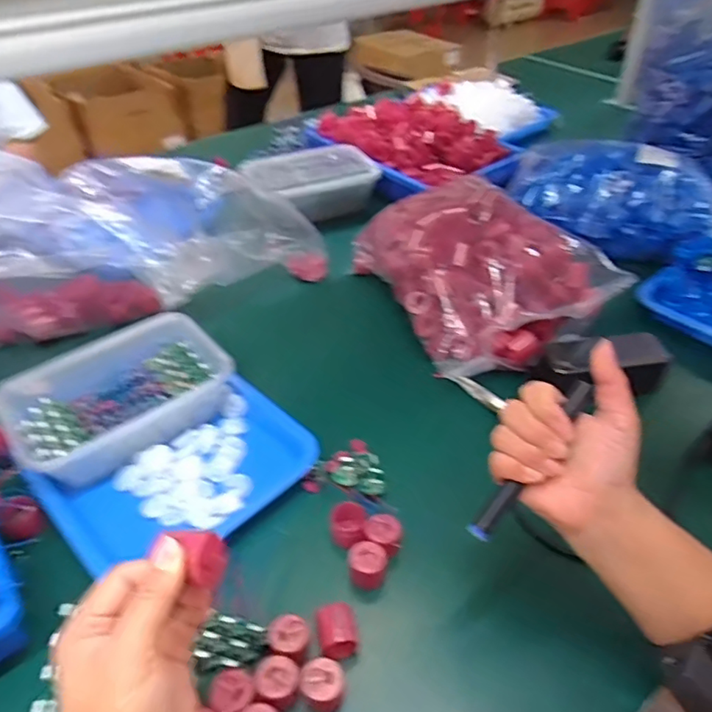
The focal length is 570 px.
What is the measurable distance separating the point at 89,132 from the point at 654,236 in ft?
7.893

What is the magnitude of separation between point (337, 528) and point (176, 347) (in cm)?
29.9

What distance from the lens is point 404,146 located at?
1039 millimetres

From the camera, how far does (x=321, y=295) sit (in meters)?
0.856

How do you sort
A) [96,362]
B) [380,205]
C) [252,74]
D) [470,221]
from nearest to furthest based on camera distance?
[96,362]
[470,221]
[380,205]
[252,74]

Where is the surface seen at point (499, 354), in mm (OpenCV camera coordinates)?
(166, -2, 658)

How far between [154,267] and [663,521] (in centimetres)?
67.6

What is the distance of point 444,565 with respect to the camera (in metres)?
0.496

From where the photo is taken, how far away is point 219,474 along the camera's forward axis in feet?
1.871

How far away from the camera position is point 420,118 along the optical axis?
107.4 cm

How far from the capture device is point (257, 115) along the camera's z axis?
95.90 inches

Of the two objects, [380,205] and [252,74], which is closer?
[380,205]

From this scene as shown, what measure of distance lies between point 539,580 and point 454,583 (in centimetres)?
7.6

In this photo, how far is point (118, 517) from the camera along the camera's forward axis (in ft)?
1.751

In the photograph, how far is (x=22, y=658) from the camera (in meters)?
0.444

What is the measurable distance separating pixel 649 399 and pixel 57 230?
0.767 m

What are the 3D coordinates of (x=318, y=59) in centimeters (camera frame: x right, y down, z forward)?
(-13.9, -111.0, 213.6)

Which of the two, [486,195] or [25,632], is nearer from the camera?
[25,632]

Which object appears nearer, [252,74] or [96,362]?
[96,362]

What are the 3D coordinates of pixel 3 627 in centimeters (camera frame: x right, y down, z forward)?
(-25.6, 19.8, 41.4)

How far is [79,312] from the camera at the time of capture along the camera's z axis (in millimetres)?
765

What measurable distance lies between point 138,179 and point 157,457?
0.350 m

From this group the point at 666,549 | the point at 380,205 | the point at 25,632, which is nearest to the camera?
the point at 666,549
